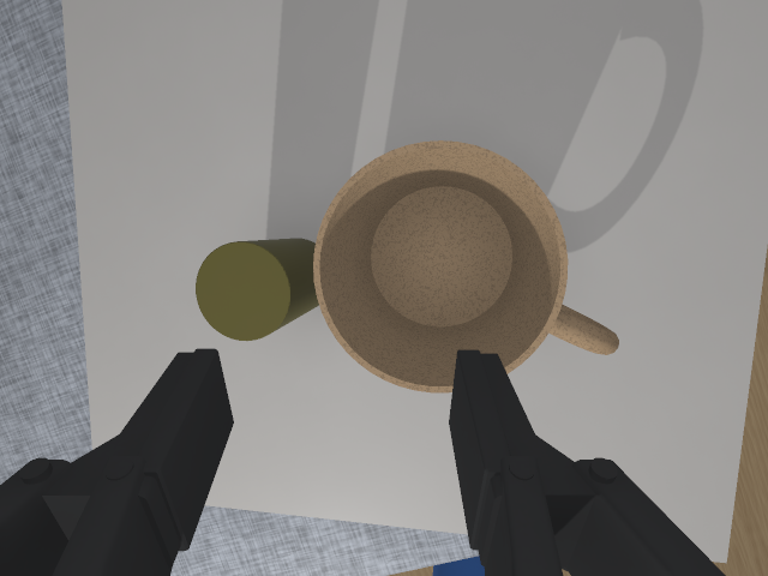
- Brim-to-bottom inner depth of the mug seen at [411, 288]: 0.08 m
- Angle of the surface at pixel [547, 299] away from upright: 4°
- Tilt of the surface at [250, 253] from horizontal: 0°
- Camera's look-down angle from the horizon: 79°
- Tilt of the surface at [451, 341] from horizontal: 85°
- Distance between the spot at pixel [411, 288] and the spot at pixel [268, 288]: 0.08 m
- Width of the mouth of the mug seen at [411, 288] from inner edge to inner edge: 0.09 m
